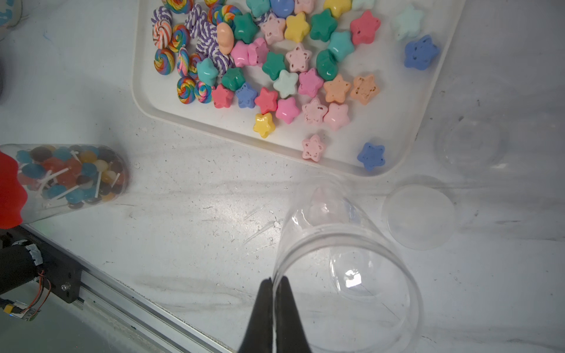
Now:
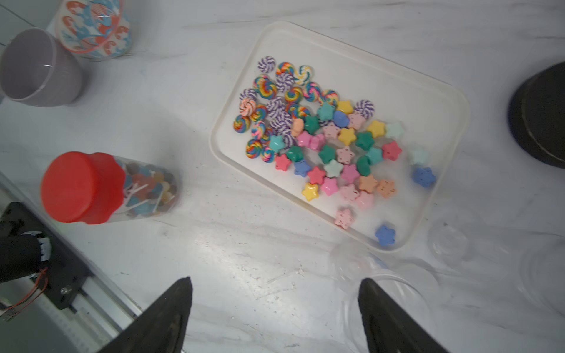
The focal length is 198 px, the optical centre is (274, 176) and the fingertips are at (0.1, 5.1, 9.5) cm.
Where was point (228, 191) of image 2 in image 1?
[176, 152]
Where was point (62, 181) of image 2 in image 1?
out of view
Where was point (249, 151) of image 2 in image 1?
[182, 95]
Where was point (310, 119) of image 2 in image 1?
[240, 20]
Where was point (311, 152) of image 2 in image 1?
[255, 69]
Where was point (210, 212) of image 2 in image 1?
[165, 182]
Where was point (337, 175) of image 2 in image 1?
[294, 92]
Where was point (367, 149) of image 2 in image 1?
[328, 38]
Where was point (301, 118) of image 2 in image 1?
[226, 23]
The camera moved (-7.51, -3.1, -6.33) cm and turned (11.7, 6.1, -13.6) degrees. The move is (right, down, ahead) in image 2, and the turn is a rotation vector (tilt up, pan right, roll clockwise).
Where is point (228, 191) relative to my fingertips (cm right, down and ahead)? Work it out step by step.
Match in image 1: (176, 152)
Lens distortion: small
Without the rotation = (176, 152) rotated by (-11.7, -6.1, 13.6) degrees = (154, 166)
Shift in x = 154 − 228 = -74 px
Pixels from centre = 154 − 274 = -120 px
Depth = (focal length × move right − pixels from centre × move ahead) / shift = (198 × (-7.51) − (-120) × (-6.33)) / (-74) = (-1486.98 − 759.6) / (-74) = -2246.58 / (-74) = 30.4 cm
Right of the camera ≈ -7.1 cm
Down from the camera ≈ 2.1 cm
Offset = (right, down, depth) − fingertips = (-7.1, 2.1, 30.4) − (0.1, 5.1, 9.5) = (-7.2, -3.0, 20.9) cm
If I closed now, would that point be between the fingertips? no
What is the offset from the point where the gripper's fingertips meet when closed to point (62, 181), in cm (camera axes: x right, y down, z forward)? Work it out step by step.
Match in image 1: out of view, so can't triangulate
Estimated depth ≈ 19.1 cm
Right of the camera = (x − centre x) × depth / focal length = (62 − 274) × 19.1 / 198 = -20.5 cm
Down from the camera = (y − centre y) × depth / focal length = (181 − 176) × 19.1 / 198 = 0.5 cm
Offset = (right, down, depth) − fingertips = (-20.5, 0.5, 19.1) − (0.1, 5.1, 9.5) = (-20.6, -4.6, 9.6) cm
If I closed now, would that point be between the fingertips? no
